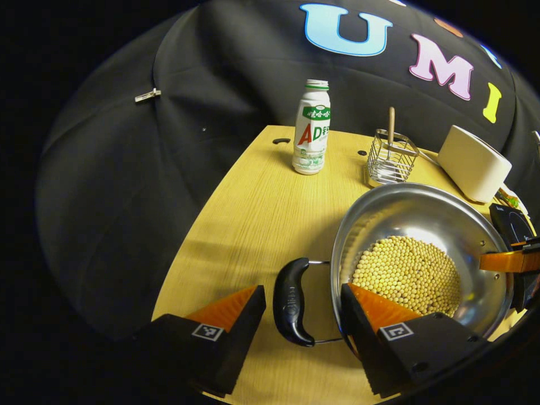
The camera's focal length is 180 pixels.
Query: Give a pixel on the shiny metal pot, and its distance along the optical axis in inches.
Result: (421,225), 7.5 in
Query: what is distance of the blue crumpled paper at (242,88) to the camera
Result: Not in this picture.
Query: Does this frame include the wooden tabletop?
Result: Yes.
